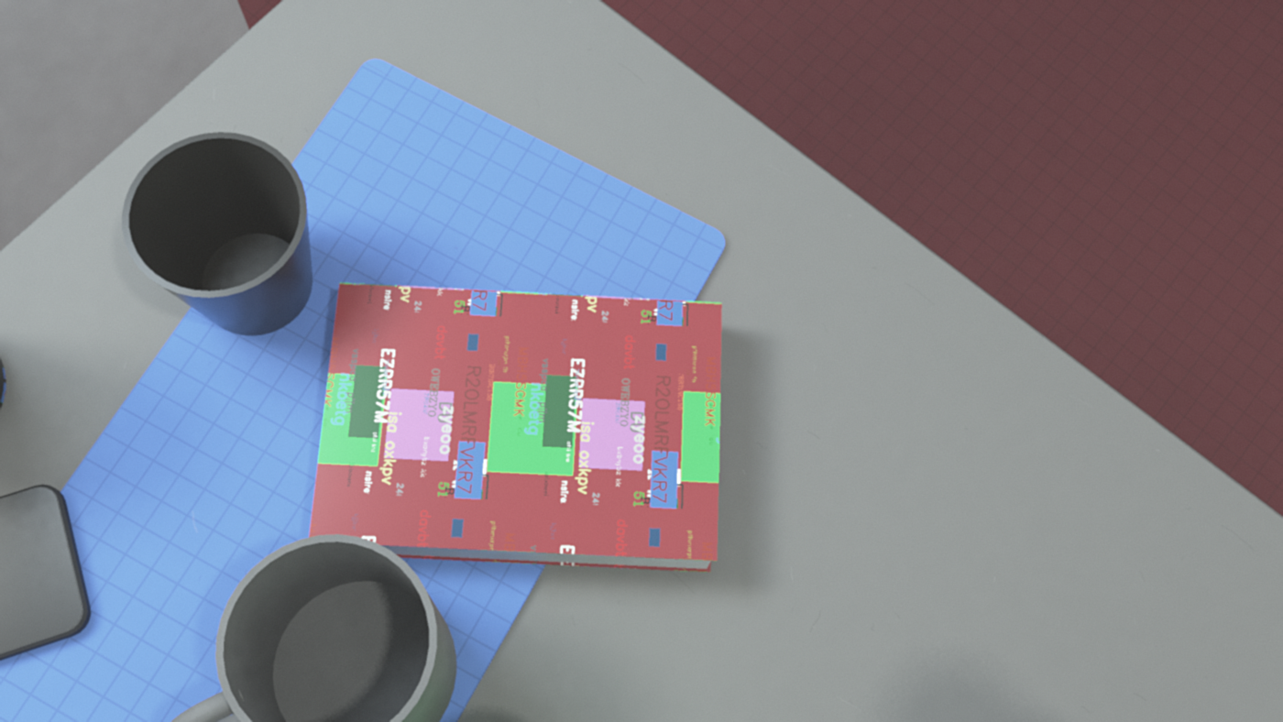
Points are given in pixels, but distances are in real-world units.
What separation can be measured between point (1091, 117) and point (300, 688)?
148.8 centimetres

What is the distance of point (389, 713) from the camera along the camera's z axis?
61.0 cm

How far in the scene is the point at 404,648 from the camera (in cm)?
62.0

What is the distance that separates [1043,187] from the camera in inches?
69.47

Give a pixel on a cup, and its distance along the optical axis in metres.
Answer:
(224, 230), 0.672 metres

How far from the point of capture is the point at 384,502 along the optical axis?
0.615 meters

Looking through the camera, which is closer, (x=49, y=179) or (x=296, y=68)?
(x=296, y=68)

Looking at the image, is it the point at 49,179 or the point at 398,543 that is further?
the point at 49,179

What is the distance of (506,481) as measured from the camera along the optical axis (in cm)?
62.1

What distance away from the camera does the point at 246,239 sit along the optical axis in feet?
2.236

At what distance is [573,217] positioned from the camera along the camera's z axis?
699 millimetres

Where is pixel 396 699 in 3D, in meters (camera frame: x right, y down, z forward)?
(-0.111, 0.154, 0.612)

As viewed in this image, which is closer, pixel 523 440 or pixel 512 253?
pixel 523 440

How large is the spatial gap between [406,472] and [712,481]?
0.141 metres

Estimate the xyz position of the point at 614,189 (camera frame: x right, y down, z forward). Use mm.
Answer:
(-14, -90, 705)

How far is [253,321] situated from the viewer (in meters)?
0.640

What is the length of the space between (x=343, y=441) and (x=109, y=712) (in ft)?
0.523

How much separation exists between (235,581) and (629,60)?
34.0 cm
